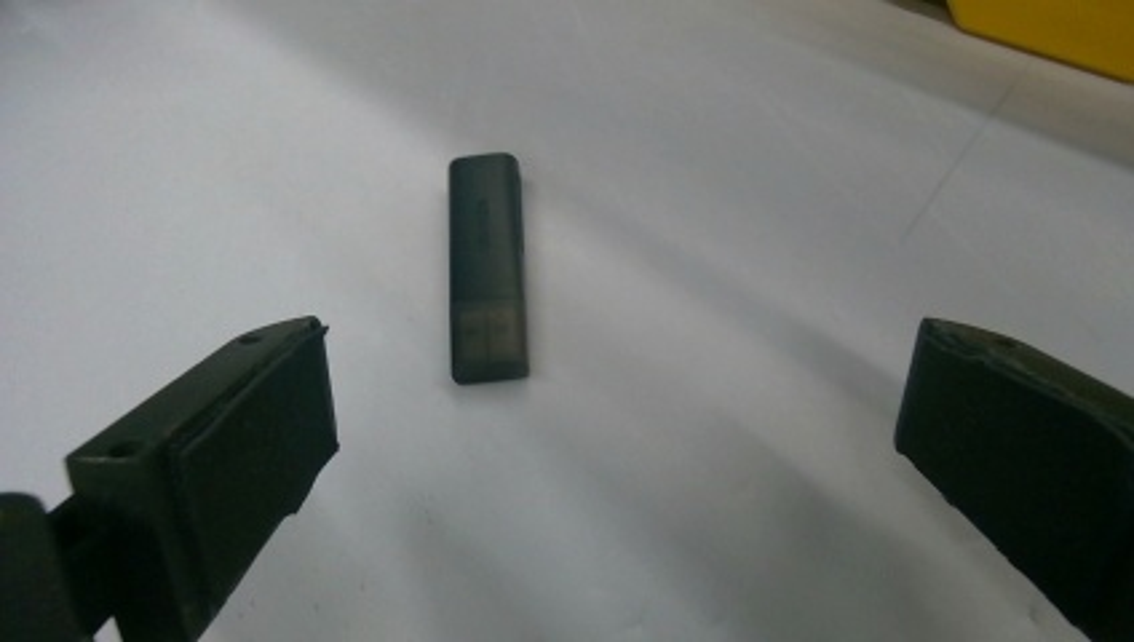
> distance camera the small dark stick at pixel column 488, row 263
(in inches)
5.1 inches
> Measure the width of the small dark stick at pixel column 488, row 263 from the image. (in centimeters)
1.6 centimeters
